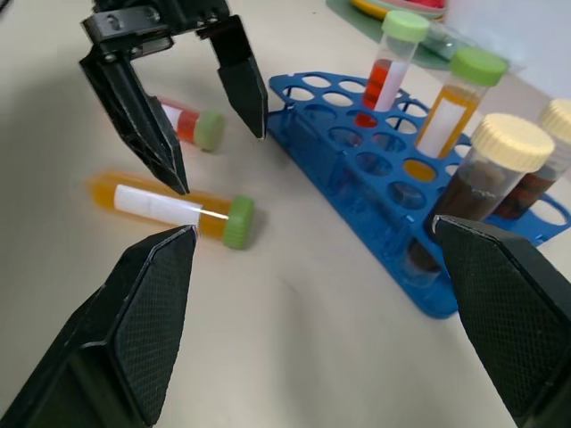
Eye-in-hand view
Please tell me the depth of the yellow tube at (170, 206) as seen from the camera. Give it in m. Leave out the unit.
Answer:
0.217
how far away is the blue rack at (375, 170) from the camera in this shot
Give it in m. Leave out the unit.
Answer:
0.257
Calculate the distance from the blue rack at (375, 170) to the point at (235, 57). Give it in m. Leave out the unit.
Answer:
0.123
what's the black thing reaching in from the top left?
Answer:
it's a robot gripper with two fingers.
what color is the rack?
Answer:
the rack is blue.
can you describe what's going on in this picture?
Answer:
a light tabletop has a rack holding several capped tubes, and two more tubes are lying loose on the surface. a black robot gripper reaches in from the top left, and the dark fingers of another gripper show at the bottom corners. some colorful dishes are partly visible at the top.
